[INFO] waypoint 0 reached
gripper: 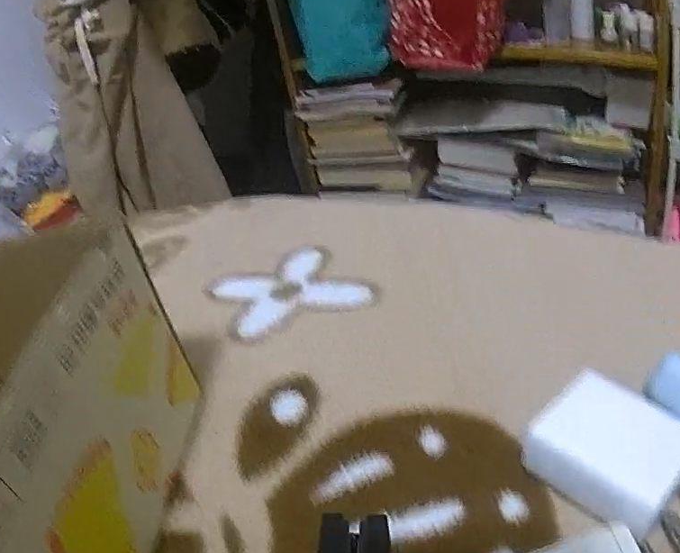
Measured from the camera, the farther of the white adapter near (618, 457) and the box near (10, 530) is the white adapter.
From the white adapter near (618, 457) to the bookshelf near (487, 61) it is 78.9 cm.
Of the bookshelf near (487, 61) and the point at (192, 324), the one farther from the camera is the bookshelf near (487, 61).
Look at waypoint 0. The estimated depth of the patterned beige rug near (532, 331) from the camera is 28.3 cm.
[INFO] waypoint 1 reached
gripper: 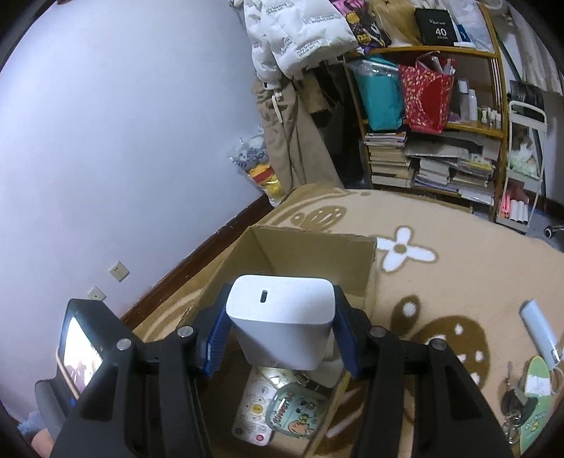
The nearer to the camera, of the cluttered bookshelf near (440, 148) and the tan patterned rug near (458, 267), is the tan patterned rug.
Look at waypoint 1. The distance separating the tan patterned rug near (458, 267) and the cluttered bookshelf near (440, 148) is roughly 78.6 cm.
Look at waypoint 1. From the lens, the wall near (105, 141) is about 68.5 cm away.
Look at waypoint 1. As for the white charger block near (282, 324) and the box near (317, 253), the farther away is the box.
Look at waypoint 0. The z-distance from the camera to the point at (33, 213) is 103.9 cm.
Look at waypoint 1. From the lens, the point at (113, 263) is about 85.6 cm away.
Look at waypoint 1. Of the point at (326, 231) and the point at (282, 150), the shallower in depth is the point at (326, 231).
